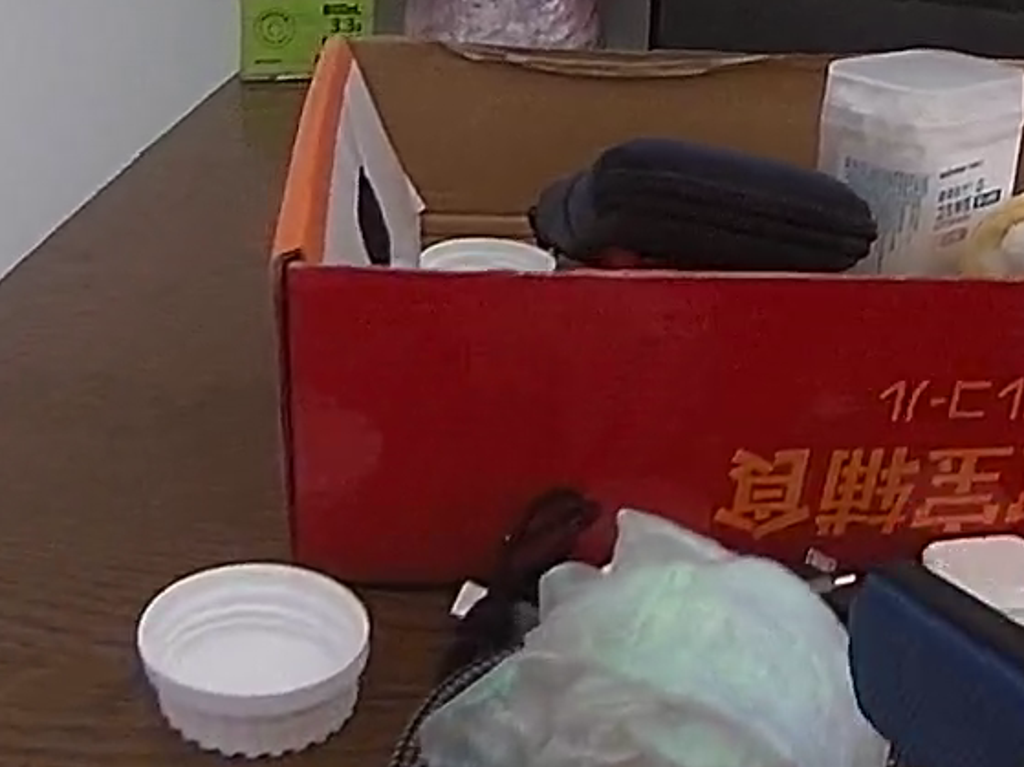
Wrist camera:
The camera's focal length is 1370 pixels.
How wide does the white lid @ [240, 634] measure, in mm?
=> 42 mm
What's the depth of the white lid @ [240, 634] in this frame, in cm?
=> 23.9 cm
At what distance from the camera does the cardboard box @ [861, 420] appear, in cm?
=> 26.4 cm
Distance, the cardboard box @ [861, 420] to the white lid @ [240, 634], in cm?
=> 12.9 cm
